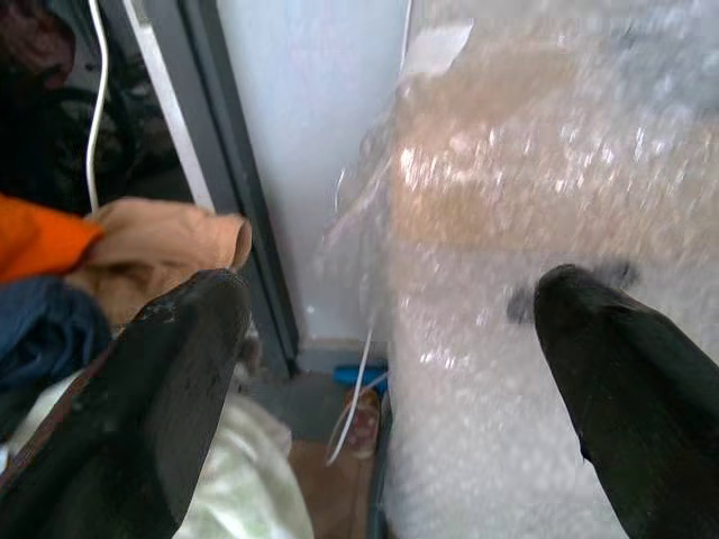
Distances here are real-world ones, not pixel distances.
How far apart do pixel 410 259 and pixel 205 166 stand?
0.66m

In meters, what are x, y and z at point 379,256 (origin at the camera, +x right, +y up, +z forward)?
(0.008, 0.006, 0.219)

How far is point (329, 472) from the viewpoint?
2.972 ft

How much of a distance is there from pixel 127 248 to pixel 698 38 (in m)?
0.42

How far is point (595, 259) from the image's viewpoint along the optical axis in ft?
0.60

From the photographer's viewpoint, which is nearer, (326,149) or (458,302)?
(458,302)

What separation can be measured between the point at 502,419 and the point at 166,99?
844mm

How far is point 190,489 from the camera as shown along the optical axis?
73 millimetres

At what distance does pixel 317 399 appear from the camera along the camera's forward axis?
3.345 ft

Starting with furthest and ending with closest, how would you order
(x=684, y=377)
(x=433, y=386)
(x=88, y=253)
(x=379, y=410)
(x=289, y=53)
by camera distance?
(x=379, y=410)
(x=289, y=53)
(x=88, y=253)
(x=433, y=386)
(x=684, y=377)

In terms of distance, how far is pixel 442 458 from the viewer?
27.4 centimetres

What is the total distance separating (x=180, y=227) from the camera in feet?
1.41

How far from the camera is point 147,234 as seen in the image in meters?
0.43

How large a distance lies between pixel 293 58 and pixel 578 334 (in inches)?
28.22

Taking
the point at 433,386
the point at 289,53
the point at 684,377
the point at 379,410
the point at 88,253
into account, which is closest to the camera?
the point at 684,377

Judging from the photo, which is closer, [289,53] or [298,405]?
[289,53]

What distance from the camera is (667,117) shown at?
0.16 metres

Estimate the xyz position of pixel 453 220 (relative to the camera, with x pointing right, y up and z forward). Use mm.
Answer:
(38, 20, 192)

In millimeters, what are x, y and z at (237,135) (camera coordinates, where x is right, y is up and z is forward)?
(-211, 223, 758)

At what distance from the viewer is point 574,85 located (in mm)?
171

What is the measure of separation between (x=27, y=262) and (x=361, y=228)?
30.2 centimetres

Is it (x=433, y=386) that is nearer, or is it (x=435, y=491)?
(x=433, y=386)

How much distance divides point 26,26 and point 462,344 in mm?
1276
